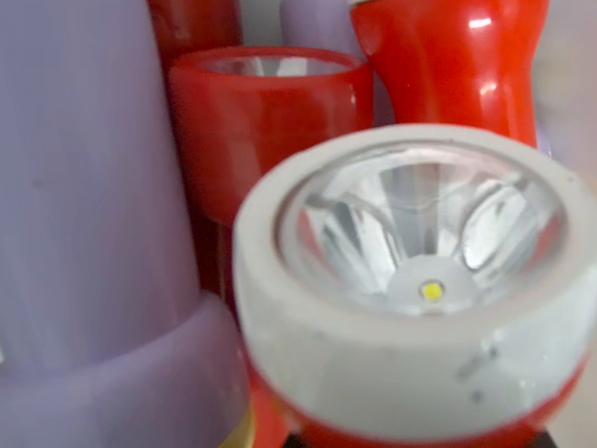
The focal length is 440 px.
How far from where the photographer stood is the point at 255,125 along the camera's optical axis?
0.305 ft

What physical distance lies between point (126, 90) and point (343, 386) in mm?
65

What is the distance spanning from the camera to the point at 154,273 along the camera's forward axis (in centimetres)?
9.8

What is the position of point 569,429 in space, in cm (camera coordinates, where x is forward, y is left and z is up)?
(15.7, -10.2, -7.4)

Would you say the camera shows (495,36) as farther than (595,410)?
No

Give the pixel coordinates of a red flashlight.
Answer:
(422,265)

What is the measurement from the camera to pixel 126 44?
0.092m

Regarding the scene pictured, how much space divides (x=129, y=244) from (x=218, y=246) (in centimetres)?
2.1

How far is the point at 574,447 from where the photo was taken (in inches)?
6.06

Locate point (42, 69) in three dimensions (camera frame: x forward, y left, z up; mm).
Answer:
(86, 41, 25)

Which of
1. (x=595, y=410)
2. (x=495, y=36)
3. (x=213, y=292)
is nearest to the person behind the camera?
(x=495, y=36)

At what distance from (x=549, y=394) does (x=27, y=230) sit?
0.090m

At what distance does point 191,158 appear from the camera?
102 mm

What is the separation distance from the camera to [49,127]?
0.290 ft

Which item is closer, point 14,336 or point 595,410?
point 14,336

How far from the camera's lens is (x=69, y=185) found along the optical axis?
91 millimetres

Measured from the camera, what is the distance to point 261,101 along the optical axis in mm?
91

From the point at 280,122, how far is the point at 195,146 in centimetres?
1.9
